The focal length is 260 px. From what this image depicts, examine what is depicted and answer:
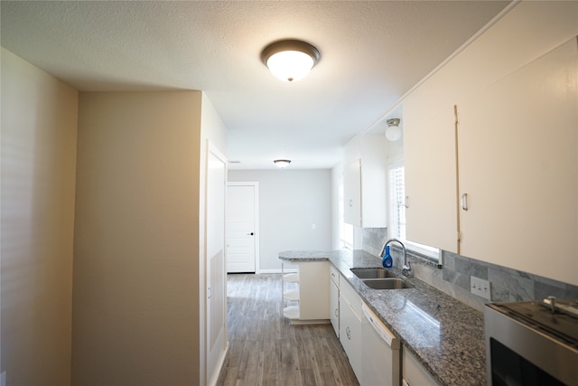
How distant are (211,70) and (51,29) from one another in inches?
29.6

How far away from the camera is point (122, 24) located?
1.21m

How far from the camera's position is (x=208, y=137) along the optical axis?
2.11 meters

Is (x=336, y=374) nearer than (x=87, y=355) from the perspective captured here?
No

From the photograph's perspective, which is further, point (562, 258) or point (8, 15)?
point (8, 15)

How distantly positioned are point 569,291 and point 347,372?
2.00 meters

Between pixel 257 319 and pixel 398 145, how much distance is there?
2940mm

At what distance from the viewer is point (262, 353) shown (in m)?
2.84

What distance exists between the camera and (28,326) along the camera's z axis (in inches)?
60.6

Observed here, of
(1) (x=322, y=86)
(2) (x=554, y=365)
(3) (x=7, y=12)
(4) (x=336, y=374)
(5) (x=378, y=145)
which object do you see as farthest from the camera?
(5) (x=378, y=145)

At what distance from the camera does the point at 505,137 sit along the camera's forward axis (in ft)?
3.41

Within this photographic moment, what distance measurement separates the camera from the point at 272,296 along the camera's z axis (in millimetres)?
4695

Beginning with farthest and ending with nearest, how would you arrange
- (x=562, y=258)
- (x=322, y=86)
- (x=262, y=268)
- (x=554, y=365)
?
(x=262, y=268) → (x=322, y=86) → (x=562, y=258) → (x=554, y=365)

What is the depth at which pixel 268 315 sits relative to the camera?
3842 mm

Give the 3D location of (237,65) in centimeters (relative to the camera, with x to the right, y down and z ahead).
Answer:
(-31, -75, 156)

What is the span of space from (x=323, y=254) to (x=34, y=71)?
3.32 m

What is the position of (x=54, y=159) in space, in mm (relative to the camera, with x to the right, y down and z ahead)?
(-1549, -221, 1738)

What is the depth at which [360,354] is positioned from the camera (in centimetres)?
213

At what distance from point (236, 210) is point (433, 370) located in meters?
5.56

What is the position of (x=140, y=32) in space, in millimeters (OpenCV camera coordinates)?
(-709, -767, 1255)

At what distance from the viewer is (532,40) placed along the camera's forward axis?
38.4 inches

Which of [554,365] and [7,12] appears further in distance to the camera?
[7,12]

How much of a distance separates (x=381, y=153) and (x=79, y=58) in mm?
2796
